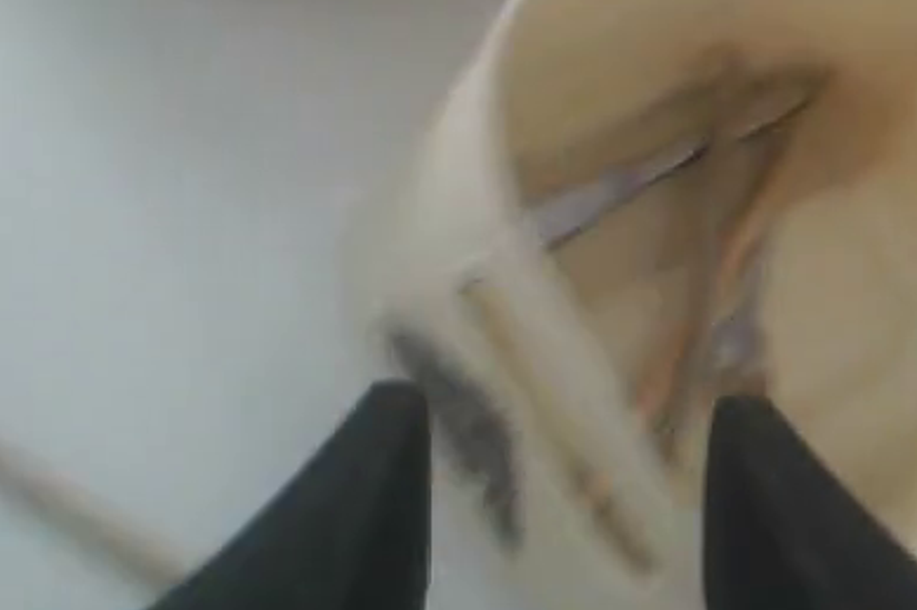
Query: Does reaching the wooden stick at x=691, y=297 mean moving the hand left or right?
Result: I'd say right.
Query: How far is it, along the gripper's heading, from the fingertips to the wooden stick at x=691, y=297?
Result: Close to 24.9 cm.
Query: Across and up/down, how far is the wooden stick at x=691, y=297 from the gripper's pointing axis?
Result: You'd move 3.5 cm to the right and 9.5 cm down.
